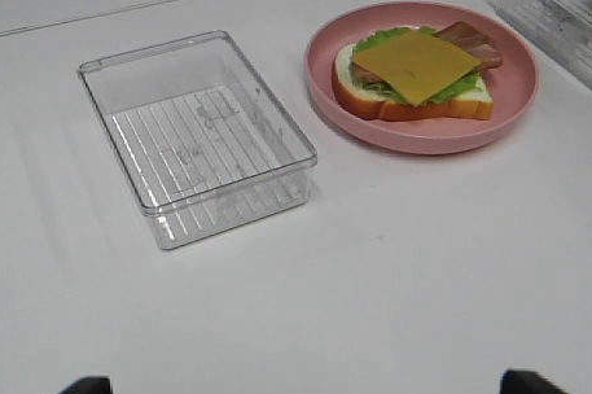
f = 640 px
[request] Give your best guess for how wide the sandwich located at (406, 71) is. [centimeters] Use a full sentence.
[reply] The sandwich located at (406, 71) is roughly 13.5 cm across.
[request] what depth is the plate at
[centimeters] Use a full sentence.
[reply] The camera sees the plate at a depth of 58.6 cm.
